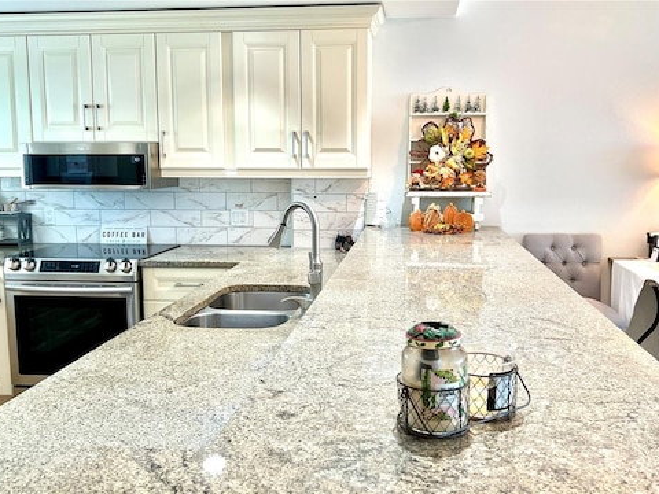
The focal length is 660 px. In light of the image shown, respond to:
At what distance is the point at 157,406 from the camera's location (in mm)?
1511

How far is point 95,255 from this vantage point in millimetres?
3656

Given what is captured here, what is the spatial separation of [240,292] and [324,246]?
3.90ft

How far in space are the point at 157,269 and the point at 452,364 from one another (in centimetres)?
284

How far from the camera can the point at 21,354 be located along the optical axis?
12.1 feet

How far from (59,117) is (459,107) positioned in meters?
2.27

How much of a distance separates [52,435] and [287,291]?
158 centimetres

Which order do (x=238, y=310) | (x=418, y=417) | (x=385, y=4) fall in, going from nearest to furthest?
(x=418, y=417) → (x=238, y=310) → (x=385, y=4)

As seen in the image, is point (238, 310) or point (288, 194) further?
point (288, 194)

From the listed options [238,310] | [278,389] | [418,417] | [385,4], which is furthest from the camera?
[385,4]

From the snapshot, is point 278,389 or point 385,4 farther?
point 385,4

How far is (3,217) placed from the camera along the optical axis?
160 inches

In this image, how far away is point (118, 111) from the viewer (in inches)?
145

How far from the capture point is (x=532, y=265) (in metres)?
2.48

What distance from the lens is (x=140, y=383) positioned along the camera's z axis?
1655 millimetres

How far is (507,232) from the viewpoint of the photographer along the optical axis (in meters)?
3.90

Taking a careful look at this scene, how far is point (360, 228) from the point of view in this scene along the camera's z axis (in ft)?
12.9

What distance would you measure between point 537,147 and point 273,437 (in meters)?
3.26

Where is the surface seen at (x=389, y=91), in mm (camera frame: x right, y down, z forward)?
(348, -909, 3876)

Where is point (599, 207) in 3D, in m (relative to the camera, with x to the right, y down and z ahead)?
(1.56, -0.23, 3.84)

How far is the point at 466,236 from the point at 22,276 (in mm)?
2354

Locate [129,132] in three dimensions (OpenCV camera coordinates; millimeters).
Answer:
(-1111, -637, 3700)
